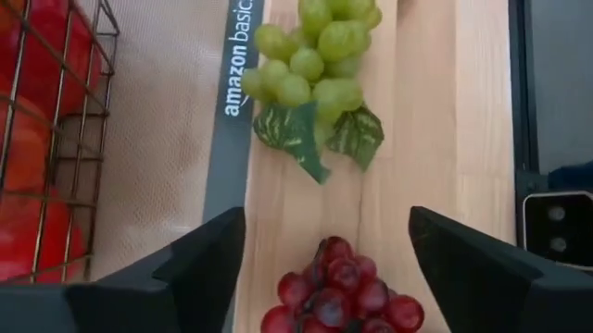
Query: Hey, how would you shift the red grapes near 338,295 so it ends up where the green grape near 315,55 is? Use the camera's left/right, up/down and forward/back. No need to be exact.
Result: left: 12 mm / up: 124 mm / forward: 3 mm
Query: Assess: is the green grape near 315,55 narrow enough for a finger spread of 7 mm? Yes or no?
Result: no
